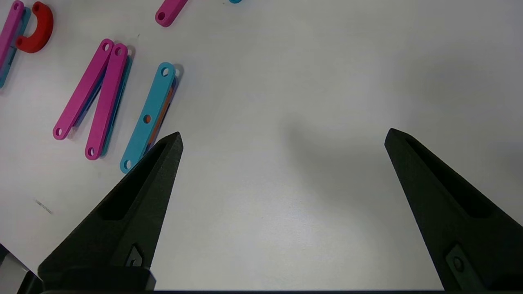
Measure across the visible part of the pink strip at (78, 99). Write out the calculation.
Real span ≈ 12.9 cm
Endpoints: (57, 139), (111, 41)
Span in the image = √((111 − 57)² + (139 − 41)²) = 112 px
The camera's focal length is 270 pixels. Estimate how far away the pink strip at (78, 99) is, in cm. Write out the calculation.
Distance = focal length × real span / span in the image = 270 × 12.9 / 112 = 31.1 cm
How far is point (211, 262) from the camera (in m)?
0.239
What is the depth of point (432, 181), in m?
0.087
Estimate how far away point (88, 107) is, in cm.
30.6
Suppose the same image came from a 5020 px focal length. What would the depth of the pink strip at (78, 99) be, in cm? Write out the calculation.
Distance = focal length × real span / span in the image = 5020 × 12.9 / 112 = 578.2 cm
